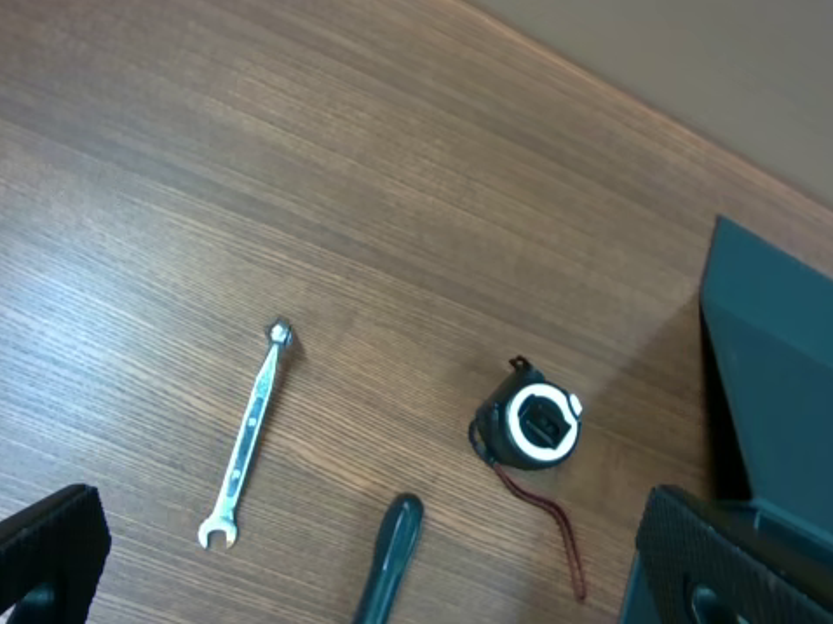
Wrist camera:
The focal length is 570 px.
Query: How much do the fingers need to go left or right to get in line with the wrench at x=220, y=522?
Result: Left by 8.3 centimeters
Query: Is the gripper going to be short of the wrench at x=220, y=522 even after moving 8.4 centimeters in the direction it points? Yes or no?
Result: Yes
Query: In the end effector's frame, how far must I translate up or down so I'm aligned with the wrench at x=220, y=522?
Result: Down by 16.2 centimeters
